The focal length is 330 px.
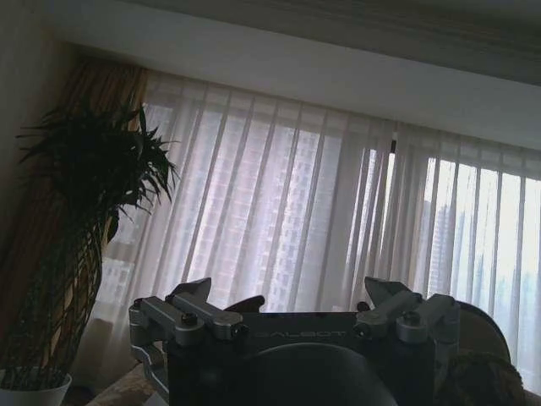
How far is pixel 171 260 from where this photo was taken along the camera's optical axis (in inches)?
92.59

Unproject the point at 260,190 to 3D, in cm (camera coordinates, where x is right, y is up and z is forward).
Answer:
(-7.5, 12.4, 246.3)

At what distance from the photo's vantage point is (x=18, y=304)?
2.045 meters

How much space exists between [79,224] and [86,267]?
0.234 m

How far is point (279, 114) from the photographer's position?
2.581 metres

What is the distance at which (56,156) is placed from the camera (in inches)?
62.19

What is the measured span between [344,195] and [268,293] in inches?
35.57

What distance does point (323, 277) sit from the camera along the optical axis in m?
2.361

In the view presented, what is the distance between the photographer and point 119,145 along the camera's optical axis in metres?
1.588

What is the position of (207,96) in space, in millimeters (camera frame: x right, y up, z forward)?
(-496, 873, 2599)

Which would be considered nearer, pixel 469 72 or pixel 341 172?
pixel 469 72

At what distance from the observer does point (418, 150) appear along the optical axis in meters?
2.605

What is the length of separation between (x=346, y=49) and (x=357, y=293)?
157.5 centimetres

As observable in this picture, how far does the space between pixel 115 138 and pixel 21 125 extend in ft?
3.363

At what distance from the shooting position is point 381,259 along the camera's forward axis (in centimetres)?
241.3

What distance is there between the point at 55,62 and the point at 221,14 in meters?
1.315

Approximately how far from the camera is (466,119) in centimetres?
221.7

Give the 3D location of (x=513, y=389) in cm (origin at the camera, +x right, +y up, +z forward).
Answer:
(104.7, -78.5, 142.5)

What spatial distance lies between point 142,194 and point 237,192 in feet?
2.462

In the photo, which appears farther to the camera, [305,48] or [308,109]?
[308,109]

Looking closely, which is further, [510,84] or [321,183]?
[321,183]
